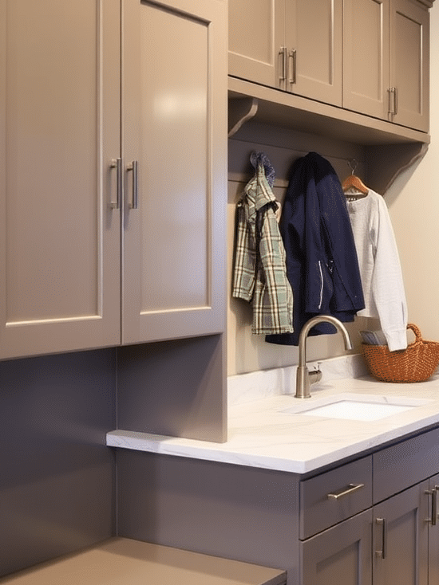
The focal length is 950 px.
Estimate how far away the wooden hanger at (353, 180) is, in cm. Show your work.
Opposite edges: (347, 161), (364, 197)
Real size ≈ 15.4 cm
Apparent size = √((364 - 347)² + (197 - 161)²) = 40 px
Distance = focal length × real size / apparent size = 950 × 15.4 / 40 = 365.8 cm
